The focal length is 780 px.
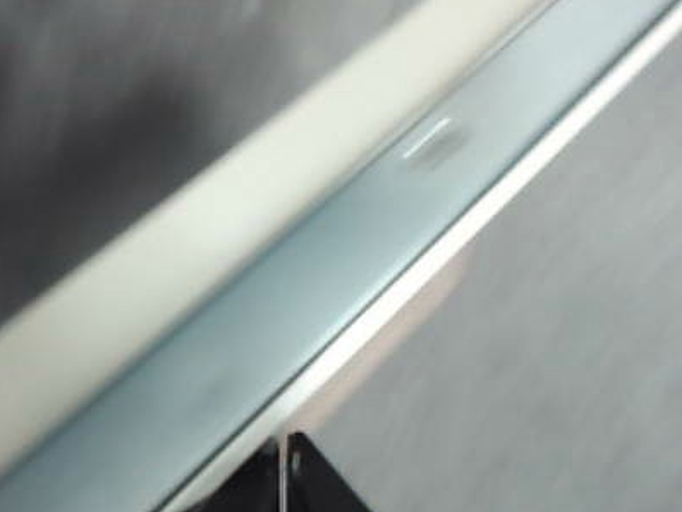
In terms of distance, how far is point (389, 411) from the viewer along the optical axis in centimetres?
25.1

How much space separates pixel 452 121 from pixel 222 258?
53mm

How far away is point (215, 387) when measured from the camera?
0.118 metres

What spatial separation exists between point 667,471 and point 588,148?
12.3cm

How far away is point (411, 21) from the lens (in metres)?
0.179

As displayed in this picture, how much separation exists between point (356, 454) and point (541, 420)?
0.071 metres

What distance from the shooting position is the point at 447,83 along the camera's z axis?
161 millimetres

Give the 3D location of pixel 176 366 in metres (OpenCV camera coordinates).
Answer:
(-0.026, 0.017, 0.121)

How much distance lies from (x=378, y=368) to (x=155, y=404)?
143mm

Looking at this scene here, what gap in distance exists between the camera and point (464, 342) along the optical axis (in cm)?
26.8

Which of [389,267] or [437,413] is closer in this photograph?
[389,267]

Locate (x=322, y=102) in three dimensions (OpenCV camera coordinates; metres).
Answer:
(-0.004, -0.032, 0.161)

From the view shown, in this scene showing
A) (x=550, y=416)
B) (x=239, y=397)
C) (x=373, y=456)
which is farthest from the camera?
(x=550, y=416)

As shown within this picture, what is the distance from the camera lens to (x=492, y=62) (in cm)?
16.3

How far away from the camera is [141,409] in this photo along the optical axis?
4.58 inches

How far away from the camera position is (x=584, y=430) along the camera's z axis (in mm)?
279

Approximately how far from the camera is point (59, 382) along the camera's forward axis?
0.397 feet

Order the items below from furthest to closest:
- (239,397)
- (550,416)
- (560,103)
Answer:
(550,416)
(560,103)
(239,397)

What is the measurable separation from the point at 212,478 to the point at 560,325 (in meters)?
0.200

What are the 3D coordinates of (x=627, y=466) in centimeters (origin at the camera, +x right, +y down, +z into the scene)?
(10.0, 7.4, 28.2)

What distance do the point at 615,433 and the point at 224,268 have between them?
0.655 ft

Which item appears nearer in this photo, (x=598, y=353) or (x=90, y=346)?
(x=90, y=346)

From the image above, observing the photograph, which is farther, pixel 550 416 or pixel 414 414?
pixel 550 416
